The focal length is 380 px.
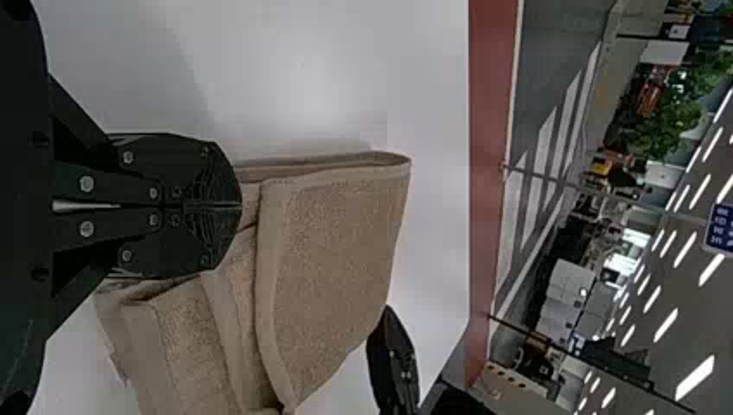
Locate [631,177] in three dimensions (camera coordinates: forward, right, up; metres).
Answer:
(8.175, 5.843, 0.633)

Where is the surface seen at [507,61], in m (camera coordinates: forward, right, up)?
(2.730, 1.031, 1.060)

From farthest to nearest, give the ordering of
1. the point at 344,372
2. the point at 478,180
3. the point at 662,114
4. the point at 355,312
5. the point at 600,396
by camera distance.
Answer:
the point at 662,114 → the point at 600,396 → the point at 478,180 → the point at 344,372 → the point at 355,312

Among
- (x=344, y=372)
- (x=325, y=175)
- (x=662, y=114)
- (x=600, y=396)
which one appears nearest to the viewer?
(x=325, y=175)

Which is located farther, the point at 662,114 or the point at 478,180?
the point at 662,114

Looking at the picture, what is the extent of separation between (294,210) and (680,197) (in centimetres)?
998.6

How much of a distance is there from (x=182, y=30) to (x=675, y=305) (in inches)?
267.42

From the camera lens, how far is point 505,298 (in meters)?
5.523

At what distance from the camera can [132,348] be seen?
0.636 ft

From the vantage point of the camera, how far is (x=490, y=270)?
14.316ft

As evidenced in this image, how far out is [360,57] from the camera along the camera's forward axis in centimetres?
29.1

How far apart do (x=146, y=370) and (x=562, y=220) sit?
8213mm

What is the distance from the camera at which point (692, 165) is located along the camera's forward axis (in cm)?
791.1

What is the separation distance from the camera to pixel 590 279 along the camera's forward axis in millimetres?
6499

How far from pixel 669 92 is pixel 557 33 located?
7649 mm

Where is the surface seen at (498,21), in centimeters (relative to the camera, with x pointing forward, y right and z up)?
(239.4, 85.0, 118.7)

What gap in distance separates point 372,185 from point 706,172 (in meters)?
10.379

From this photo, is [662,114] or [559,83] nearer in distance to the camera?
[559,83]

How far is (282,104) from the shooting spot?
0.247 m

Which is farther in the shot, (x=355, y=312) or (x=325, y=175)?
(x=355, y=312)

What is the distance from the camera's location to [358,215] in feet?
0.970

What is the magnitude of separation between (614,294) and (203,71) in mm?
7739

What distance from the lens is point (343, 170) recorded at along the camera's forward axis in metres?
0.268
